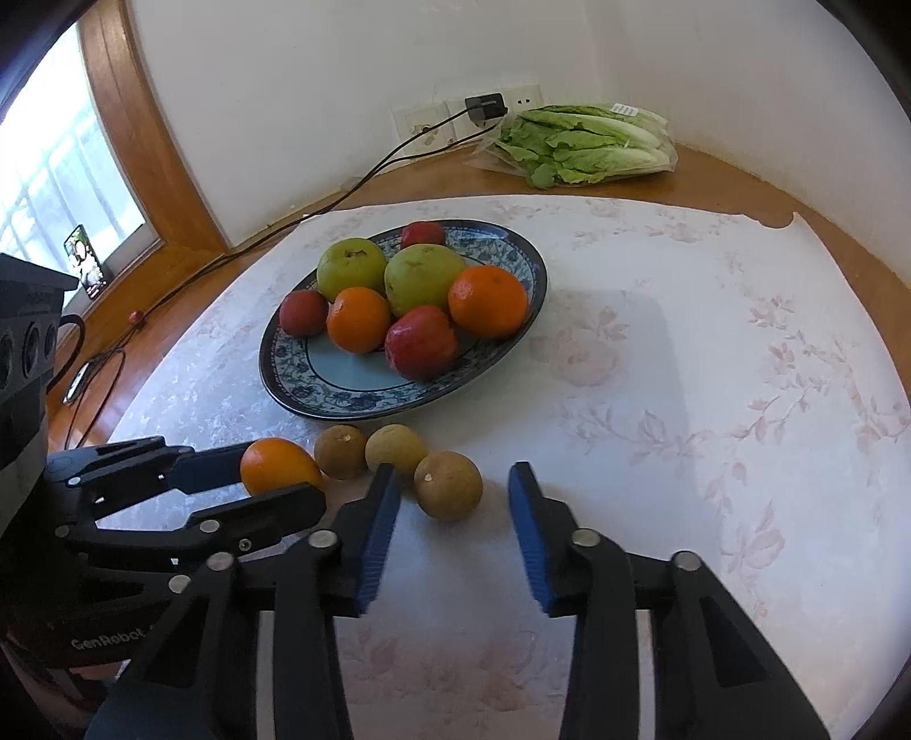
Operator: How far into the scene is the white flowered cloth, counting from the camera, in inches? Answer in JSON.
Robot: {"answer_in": 5.2}
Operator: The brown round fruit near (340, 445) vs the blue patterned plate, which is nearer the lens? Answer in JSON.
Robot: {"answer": "brown round fruit"}
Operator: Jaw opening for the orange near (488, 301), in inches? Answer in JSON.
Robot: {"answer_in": 1.4}
